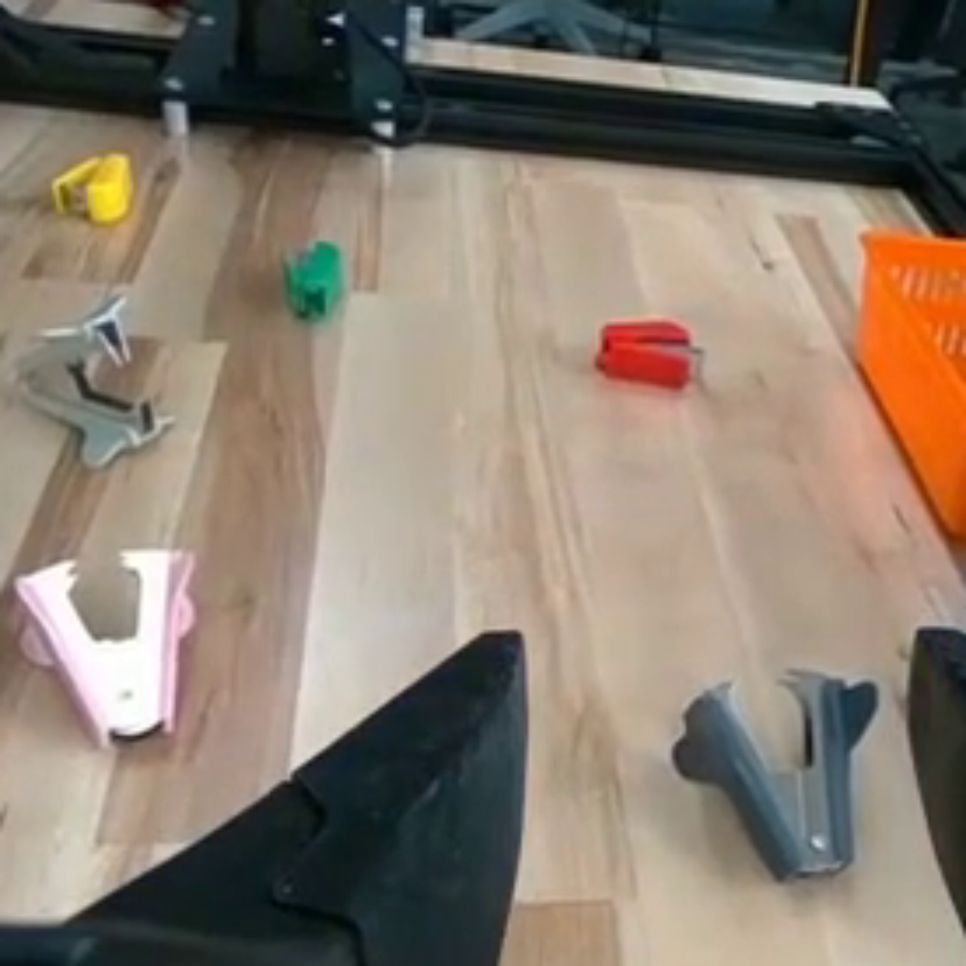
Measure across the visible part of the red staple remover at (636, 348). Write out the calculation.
Real size ~ 4.3 cm
Opposite edges: (598, 342), (702, 360)
Size in the image = sqrt((702 - 598)**2 + (360 - 342)**2) = 106 px
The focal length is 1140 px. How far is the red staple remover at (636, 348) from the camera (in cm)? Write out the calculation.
Distance from the camera = focal length * real size / size in the image = 1140 * 4.3 / 106 = 46.2 cm
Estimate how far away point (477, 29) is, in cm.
315.4
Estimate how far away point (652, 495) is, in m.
0.416
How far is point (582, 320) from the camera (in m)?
0.510
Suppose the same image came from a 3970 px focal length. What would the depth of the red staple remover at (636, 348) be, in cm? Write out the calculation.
Distance from the camera = focal length * real size / size in the image = 3970 * 4.3 / 106 = 161.0 cm
